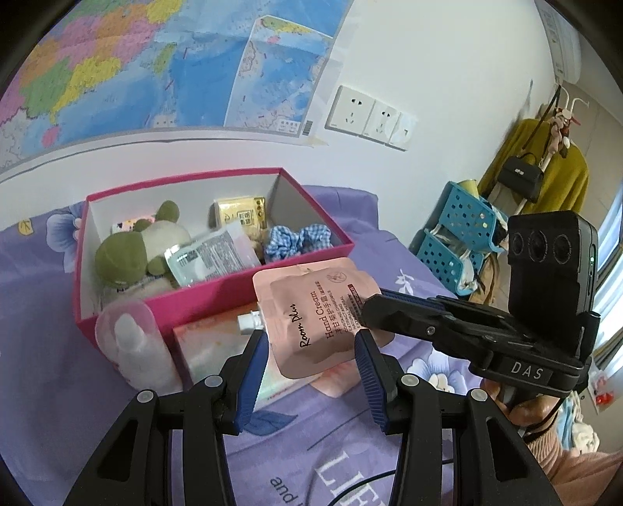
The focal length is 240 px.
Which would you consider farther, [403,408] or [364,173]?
[364,173]

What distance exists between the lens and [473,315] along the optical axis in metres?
0.144

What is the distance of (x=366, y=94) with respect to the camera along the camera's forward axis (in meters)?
0.342

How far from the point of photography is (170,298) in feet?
0.499

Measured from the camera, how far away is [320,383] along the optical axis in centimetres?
23.1

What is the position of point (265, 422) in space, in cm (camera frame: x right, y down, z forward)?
(-4.2, 13.8, 18.5)

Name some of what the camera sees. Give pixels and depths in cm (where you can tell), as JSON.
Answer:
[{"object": "blue gingham scrunchie", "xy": [296, 241], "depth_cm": 26.8}, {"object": "clear sachet", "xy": [210, 257]}, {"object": "pink hand cream pouch", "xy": [311, 311], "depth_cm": 13.6}, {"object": "purple floral bed", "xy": [46, 350]}, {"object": "pink bottle", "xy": [132, 342], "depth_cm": 10.6}, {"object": "pink box", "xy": [218, 290], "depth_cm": 17.8}]

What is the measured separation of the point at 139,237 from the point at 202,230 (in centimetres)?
12.5

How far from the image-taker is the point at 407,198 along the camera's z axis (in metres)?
0.649

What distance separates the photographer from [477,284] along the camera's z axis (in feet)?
2.813

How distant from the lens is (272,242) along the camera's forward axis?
0.822 ft

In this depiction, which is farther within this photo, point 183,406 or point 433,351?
point 433,351

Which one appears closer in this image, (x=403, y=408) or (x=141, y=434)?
(x=141, y=434)

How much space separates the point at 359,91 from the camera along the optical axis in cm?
33.2

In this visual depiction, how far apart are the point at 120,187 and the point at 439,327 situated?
0.333m

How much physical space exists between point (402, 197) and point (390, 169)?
0.430 feet

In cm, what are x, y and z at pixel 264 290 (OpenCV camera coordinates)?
(-2.7, 1.2, 13.9)

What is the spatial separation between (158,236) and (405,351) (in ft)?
1.102
